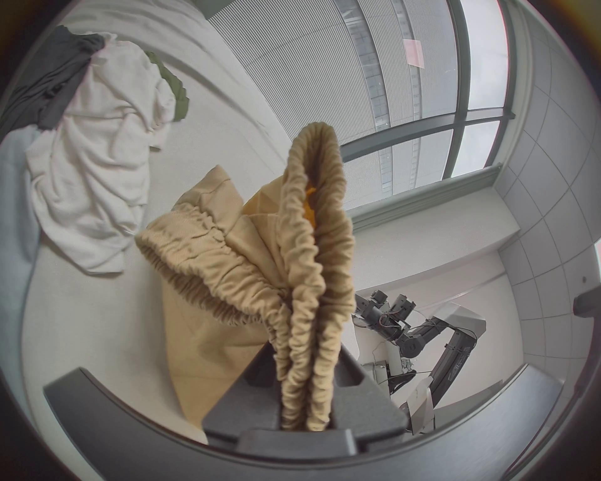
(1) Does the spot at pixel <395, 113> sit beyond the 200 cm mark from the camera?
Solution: No.
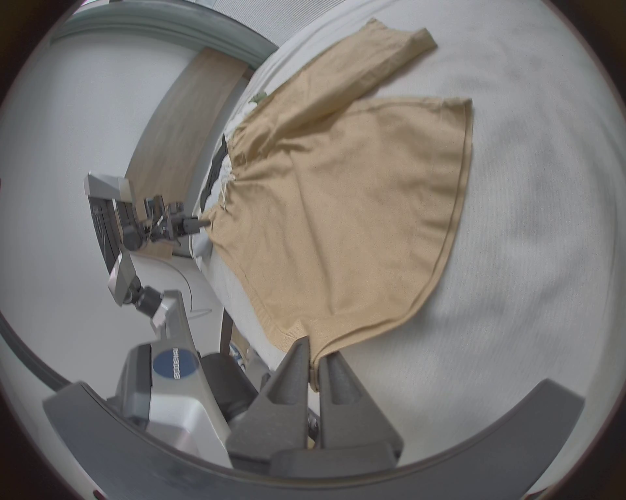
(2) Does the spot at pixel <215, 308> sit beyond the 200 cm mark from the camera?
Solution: No.
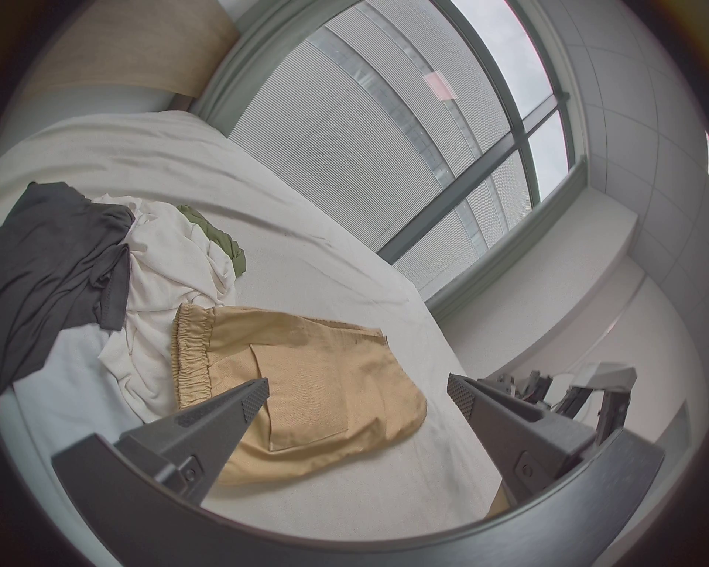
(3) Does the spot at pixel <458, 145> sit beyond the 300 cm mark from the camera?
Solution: No.
